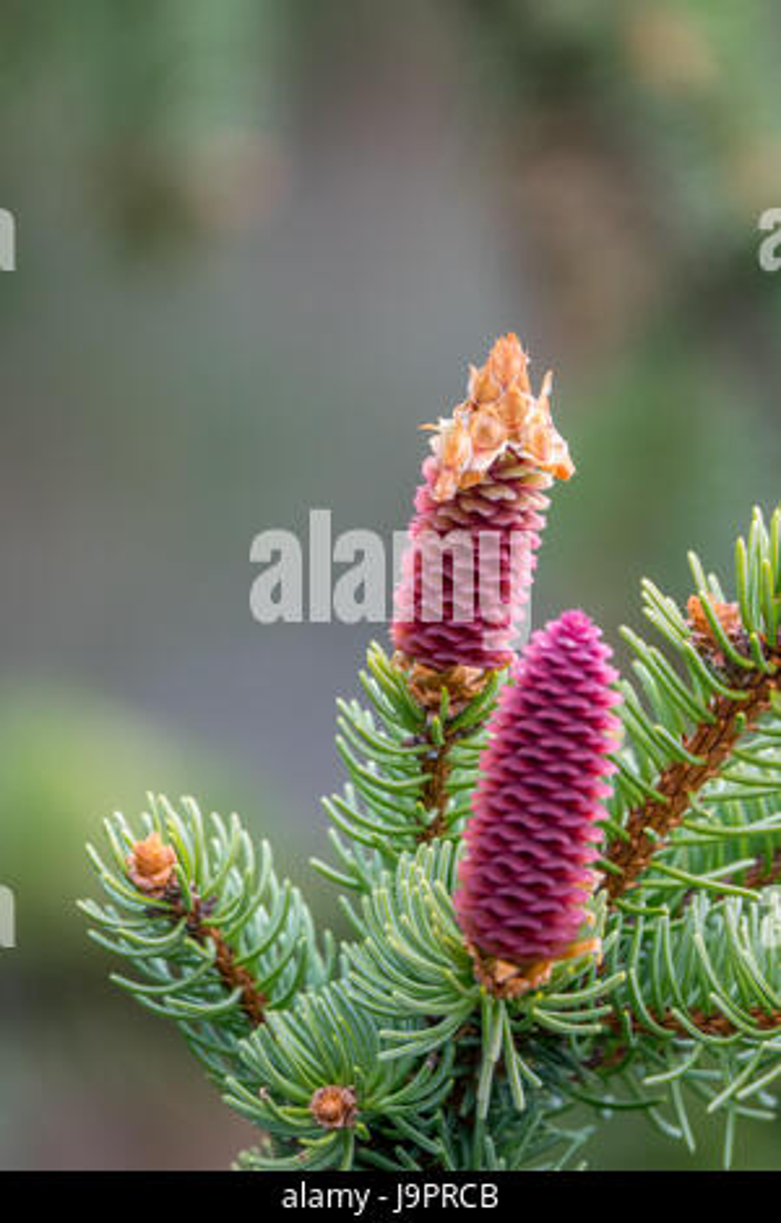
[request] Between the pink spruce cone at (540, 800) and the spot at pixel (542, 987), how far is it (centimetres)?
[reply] 3 centimetres
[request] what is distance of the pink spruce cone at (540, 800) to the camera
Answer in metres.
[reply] 0.26 metres
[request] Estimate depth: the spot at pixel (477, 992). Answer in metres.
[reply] 0.27 metres
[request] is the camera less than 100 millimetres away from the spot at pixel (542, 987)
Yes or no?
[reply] no
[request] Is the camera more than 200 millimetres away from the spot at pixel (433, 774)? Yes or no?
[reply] yes
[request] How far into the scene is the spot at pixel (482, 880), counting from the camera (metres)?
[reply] 0.27 metres
